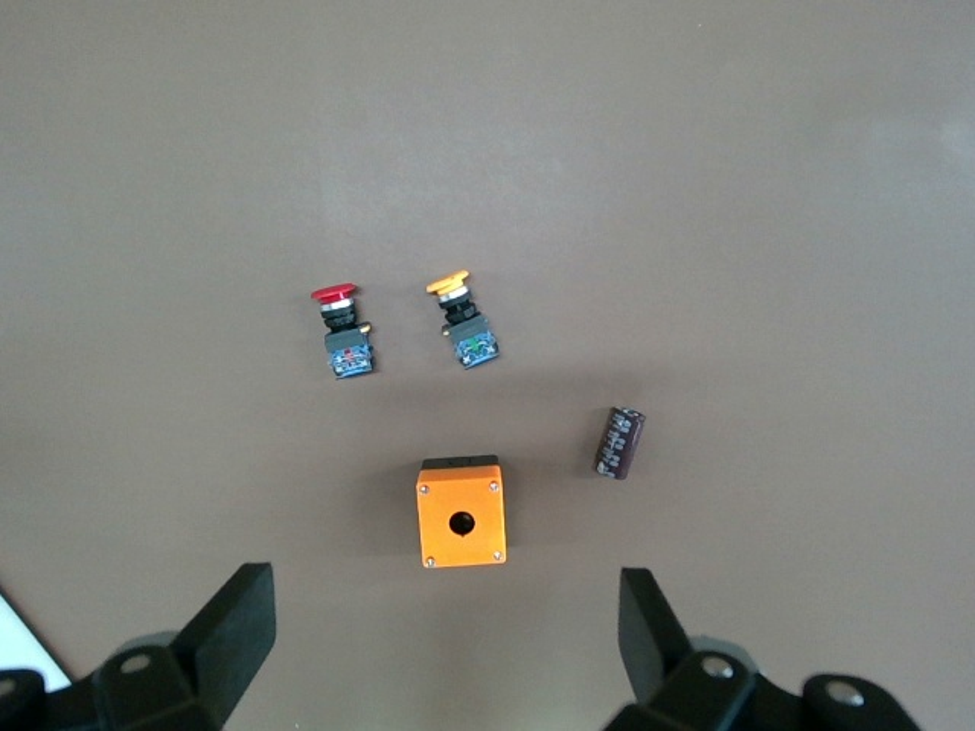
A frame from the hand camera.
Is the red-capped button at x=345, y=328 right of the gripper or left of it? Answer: left
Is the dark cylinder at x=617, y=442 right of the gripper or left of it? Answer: right
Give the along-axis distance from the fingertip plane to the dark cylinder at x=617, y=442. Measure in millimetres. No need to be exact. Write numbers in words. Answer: three hundred sixty-seven millimetres
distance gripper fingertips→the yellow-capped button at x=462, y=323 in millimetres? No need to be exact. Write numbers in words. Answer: three hundred fifty-seven millimetres
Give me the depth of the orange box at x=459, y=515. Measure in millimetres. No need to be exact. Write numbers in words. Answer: five hundred seventeen millimetres
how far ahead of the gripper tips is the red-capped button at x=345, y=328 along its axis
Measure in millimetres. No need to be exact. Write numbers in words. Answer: three hundred fifty-four millimetres
